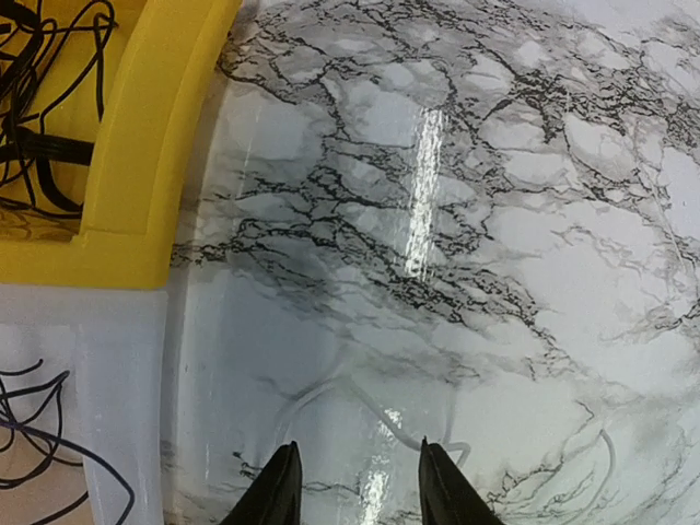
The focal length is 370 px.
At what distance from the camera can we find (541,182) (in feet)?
0.416

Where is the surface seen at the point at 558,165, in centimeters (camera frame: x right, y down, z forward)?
(7.9, -4.1, 12.6)

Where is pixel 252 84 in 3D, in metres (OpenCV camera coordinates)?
(-0.039, -0.069, 0.123)

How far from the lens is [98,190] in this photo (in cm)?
8.1

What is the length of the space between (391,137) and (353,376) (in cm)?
8.8

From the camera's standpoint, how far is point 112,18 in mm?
113

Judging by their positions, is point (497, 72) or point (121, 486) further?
point (497, 72)

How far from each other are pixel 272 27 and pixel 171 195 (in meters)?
0.081

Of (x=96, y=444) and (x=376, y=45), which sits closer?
(x=96, y=444)

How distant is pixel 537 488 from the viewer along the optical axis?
0.139m

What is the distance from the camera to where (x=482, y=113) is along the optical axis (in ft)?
0.408

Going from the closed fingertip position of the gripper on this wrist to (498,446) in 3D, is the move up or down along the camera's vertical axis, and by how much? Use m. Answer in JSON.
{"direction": "down", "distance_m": 0.022}

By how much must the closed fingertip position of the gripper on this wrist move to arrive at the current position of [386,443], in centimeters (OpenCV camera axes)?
(1.1, 1.6, 4.3)

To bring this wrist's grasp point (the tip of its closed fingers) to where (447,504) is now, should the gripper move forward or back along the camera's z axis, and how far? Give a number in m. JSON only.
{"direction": "back", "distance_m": 0.030}

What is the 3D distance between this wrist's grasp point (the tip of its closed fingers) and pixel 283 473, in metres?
0.026

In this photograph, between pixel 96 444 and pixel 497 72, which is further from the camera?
pixel 497 72

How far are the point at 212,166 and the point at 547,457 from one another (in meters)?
0.186

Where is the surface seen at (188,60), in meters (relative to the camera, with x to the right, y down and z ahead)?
(-0.048, -0.060, 0.087)

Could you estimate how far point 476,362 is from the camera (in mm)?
133

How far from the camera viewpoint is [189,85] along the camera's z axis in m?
0.090

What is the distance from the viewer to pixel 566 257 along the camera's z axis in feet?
0.424

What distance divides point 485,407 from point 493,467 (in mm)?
32

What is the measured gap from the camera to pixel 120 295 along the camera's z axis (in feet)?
0.289

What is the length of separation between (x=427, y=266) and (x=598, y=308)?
78 mm

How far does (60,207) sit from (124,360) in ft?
0.266
